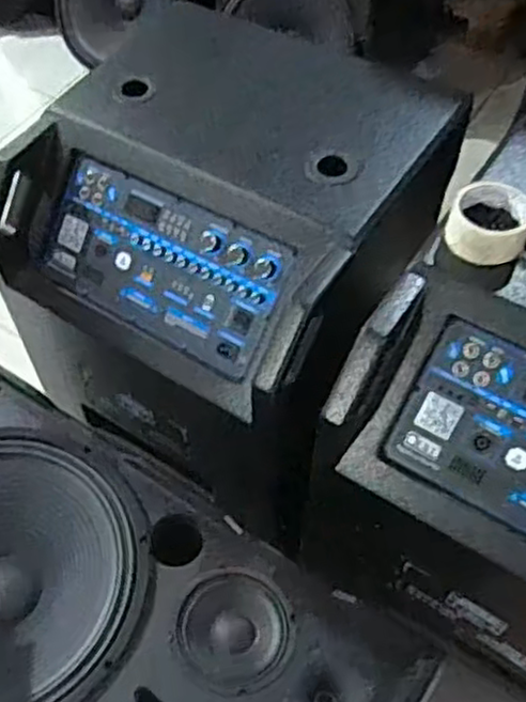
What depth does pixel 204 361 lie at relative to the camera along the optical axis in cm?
102.4

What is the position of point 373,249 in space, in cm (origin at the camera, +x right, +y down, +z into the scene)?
(16.2, -15.0, 114.4)

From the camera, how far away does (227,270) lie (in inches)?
39.32

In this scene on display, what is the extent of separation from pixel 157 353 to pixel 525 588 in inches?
22.34

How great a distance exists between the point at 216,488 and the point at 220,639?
0.234m

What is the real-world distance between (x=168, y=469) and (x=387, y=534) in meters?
0.324

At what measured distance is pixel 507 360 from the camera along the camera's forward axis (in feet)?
2.896

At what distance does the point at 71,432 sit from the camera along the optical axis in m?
1.151

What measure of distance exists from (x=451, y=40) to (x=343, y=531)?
195.2cm

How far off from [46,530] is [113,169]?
54.0 centimetres

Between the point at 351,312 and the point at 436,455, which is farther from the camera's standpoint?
the point at 351,312

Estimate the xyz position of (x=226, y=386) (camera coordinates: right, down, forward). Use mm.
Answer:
(-51, 48, 1008)

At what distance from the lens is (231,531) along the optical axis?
1043 mm

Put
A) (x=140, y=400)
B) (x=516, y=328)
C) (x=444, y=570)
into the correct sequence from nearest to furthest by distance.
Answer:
(x=516, y=328)
(x=444, y=570)
(x=140, y=400)

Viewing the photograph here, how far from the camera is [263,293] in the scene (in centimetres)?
97.8

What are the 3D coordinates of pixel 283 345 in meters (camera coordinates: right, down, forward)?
(0.024, -0.006, 0.910)

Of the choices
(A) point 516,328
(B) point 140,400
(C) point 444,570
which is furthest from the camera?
(B) point 140,400

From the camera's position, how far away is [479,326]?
884mm

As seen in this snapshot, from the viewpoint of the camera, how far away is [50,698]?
2.993 ft

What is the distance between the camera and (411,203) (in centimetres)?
112.4

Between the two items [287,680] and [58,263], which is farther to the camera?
[58,263]

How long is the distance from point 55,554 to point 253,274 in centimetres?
50.5

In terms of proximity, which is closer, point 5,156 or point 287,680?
point 287,680
